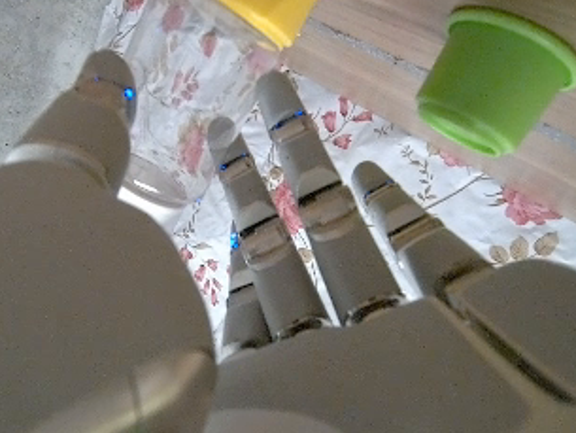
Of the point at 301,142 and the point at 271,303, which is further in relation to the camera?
the point at 301,142

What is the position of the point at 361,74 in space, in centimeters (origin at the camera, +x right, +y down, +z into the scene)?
(5.7, -10.7, 36.4)

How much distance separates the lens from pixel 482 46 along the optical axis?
156 mm

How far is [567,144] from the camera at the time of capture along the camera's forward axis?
243mm

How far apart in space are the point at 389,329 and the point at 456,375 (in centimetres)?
1.1

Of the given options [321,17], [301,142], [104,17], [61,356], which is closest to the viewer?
[61,356]

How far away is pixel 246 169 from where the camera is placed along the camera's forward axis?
0.15 metres

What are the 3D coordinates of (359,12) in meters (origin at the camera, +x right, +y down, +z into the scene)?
(0.035, -0.096, 0.227)

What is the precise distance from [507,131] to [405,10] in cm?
6.8

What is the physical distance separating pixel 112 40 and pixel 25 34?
0.15 metres

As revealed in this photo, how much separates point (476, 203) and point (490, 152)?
34.0 cm

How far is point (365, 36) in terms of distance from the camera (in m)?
0.26

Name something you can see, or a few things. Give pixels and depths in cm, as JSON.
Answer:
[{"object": "green cup", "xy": [497, 76], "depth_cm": 15.4}]

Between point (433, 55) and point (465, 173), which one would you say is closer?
point (433, 55)

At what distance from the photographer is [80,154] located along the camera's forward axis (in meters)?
0.08

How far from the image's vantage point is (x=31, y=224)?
5.0 cm

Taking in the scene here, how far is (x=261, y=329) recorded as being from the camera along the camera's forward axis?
0.401 ft

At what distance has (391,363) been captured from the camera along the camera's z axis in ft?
0.21
